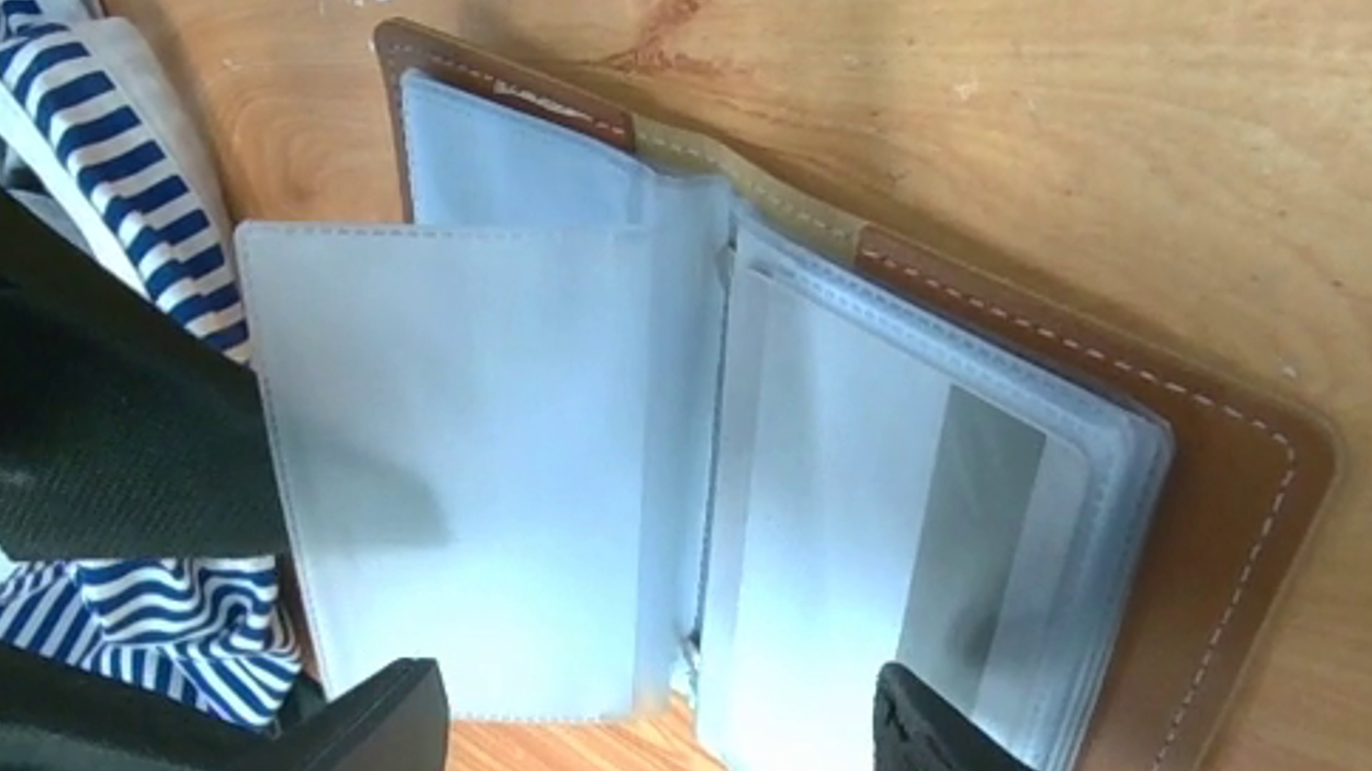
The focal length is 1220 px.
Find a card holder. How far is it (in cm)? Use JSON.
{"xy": [934, 480], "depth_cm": 14.2}
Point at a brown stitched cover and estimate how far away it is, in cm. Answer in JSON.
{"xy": [1251, 474], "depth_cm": 12.1}
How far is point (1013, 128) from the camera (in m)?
0.129
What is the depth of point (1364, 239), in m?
0.106
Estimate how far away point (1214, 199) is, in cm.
11.5
